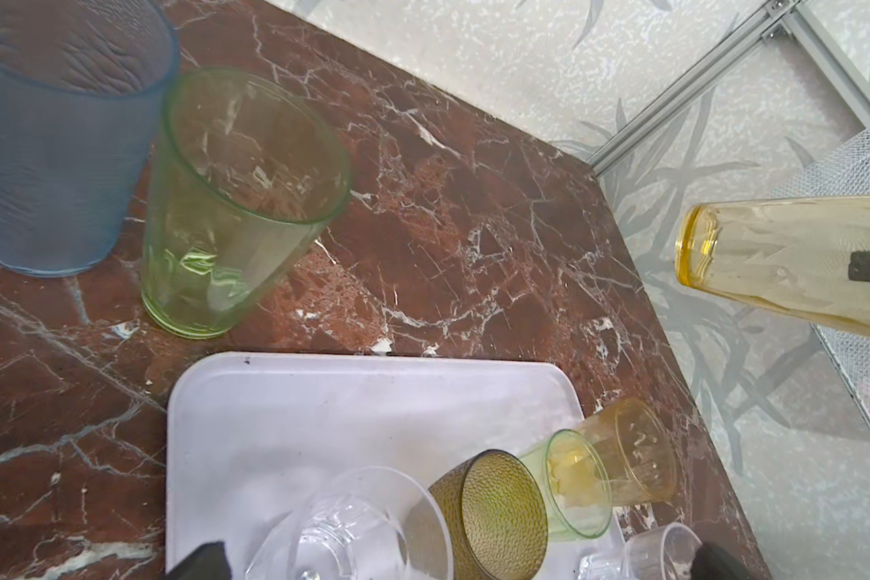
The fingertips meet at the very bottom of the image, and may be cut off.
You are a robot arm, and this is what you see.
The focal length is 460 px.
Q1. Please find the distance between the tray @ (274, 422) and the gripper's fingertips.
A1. 23 cm

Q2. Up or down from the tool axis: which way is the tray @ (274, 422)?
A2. down

